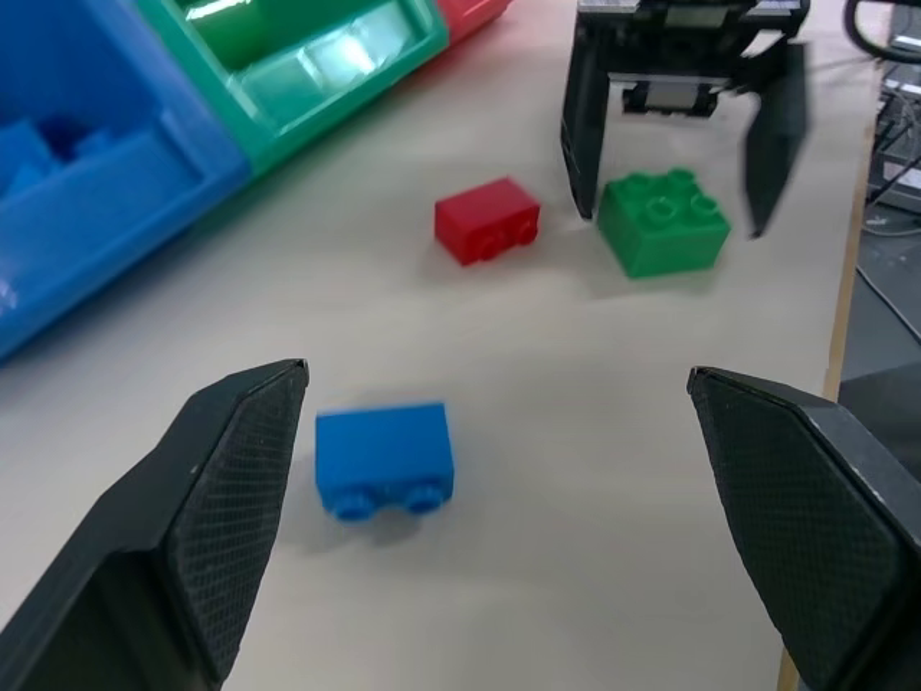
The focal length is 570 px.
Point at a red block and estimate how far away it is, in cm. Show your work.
Location: (481, 222)
Opposite edges: (439, 240), (537, 203)
Span in pixels = √((537 - 439)² + (240 - 203)²) = 105 px
True span ≈ 3.7 cm
Depth = focal length × true span / span in pixels = 570 × 3.7 / 105 = 20.1 cm
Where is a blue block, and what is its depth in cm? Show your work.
Location: (384, 457)
Opposite edges: (316, 469), (450, 456)
Span in pixels = √((450 - 316)² + (469 - 456)²) = 135 px
True span ≈ 3.1 cm
Depth = focal length × true span / span in pixels = 570 × 3.1 / 135 = 13.1 cm
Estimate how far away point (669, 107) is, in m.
0.235
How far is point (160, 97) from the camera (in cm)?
17.5
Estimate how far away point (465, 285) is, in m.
0.191
